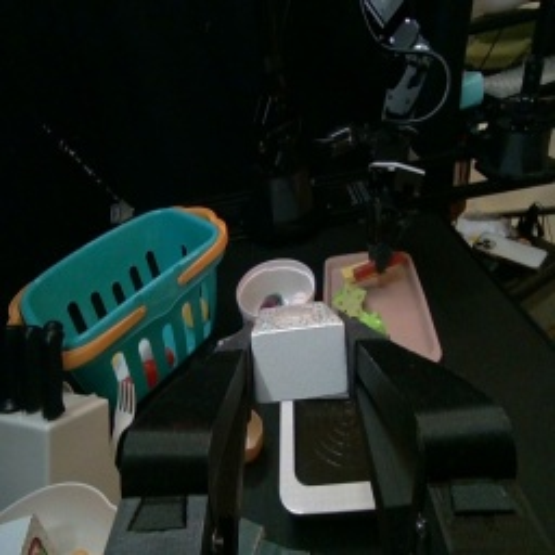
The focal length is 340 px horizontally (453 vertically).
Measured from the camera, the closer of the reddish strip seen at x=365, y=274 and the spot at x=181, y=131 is the reddish strip seen at x=365, y=274.
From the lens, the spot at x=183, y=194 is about 85 cm away.
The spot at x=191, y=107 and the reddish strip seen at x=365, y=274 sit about 49 cm from each other.
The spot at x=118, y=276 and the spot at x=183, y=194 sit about 30 cm from each other.
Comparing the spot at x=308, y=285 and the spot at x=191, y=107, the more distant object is the spot at x=191, y=107.
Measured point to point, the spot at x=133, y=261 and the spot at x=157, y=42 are 37 cm apart.
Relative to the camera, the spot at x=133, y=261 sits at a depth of 61 cm.
